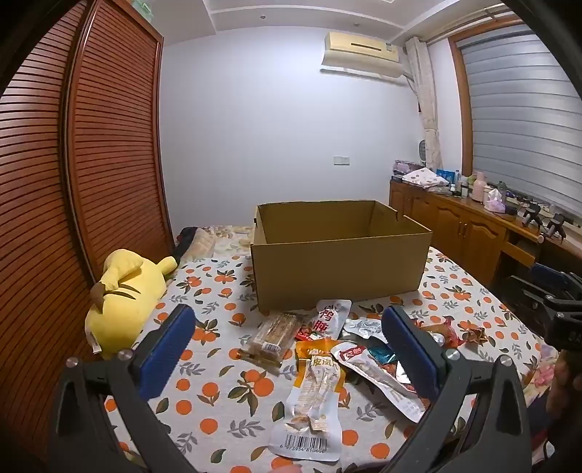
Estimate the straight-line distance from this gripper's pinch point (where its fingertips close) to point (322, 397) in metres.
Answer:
0.147

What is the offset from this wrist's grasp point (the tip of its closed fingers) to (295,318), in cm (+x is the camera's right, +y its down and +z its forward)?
(0.8, 7.3, 17.0)

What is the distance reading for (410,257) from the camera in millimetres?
341

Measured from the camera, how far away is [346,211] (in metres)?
0.540

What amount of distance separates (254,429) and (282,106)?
226.2 cm

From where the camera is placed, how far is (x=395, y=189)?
216.4cm

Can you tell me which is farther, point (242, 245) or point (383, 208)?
point (242, 245)

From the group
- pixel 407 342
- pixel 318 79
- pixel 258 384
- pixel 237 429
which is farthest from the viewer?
pixel 318 79

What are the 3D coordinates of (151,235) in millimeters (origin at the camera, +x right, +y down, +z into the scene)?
(-731, -33, 1026)

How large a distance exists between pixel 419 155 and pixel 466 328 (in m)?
2.517

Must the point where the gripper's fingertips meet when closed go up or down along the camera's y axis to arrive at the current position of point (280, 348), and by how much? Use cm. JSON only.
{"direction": "down", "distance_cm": 9.8}

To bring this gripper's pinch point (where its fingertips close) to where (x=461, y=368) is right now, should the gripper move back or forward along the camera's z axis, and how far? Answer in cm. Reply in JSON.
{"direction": "back", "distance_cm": 8.0}

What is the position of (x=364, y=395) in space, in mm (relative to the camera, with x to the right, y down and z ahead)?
(85, 175, 200)

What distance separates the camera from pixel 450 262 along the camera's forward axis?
0.452 m

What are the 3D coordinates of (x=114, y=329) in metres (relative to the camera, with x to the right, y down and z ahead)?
(-0.399, 0.200, 0.366)

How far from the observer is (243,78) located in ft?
5.600

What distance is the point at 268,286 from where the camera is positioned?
1.081 feet

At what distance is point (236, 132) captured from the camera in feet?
6.295

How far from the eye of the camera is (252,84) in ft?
5.713

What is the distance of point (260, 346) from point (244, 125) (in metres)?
2.094

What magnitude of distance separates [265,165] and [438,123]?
1870 mm

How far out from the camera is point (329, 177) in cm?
219.7

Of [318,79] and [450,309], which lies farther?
[318,79]

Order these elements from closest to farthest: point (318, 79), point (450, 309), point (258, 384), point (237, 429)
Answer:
point (237, 429) → point (258, 384) → point (450, 309) → point (318, 79)

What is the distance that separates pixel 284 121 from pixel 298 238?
179.7 cm

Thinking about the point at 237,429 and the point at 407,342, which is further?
the point at 237,429

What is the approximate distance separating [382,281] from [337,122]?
2.084m
